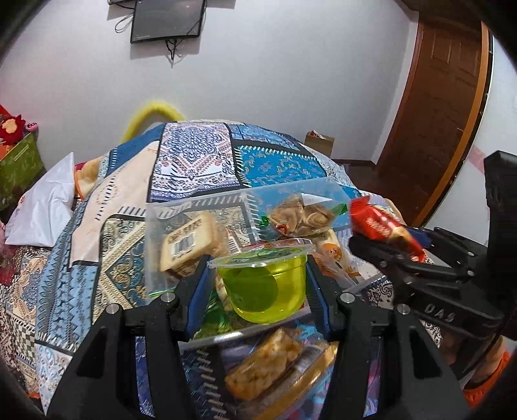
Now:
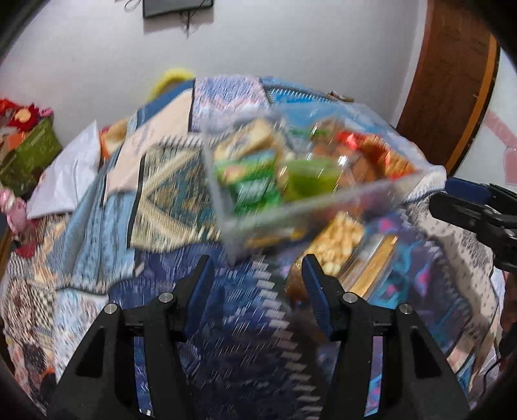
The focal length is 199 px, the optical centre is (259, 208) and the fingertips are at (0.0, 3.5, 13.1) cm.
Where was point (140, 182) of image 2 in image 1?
[100, 254]
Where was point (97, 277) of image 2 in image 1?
[68, 339]
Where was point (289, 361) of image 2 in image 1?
out of view
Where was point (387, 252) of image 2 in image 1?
[328, 360]
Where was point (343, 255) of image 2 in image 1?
[276, 372]
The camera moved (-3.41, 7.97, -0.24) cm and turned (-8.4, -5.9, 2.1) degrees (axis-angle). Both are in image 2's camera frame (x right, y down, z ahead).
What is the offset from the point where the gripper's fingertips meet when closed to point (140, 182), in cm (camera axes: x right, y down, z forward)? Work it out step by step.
In image 1: (100, 254)
Lens distortion: too large to triangulate
Depth ≈ 25.1 cm
Right of the camera ≈ -17.3 cm
Down from the camera ≈ -3.9 cm
Offset = (right, down, depth) − fingertips = (-17.3, -3.9, 25.1) − (0.0, 3.5, 13.1) = (-17.3, -7.4, 12.0) cm
Is that point where the fingertips would close? no
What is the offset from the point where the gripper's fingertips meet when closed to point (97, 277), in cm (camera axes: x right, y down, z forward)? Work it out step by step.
In image 1: (68, 339)
Lens distortion: too large to triangulate
Depth ≈ 18.0 cm
Right of the camera ≈ -20.7 cm
Down from the camera ≈ 8.8 cm
Offset = (right, down, depth) − fingertips = (-20.7, 8.8, 18.0) − (0.0, 3.5, 13.1) = (-20.7, 5.3, 4.9) cm
Is that point where the fingertips would close? no
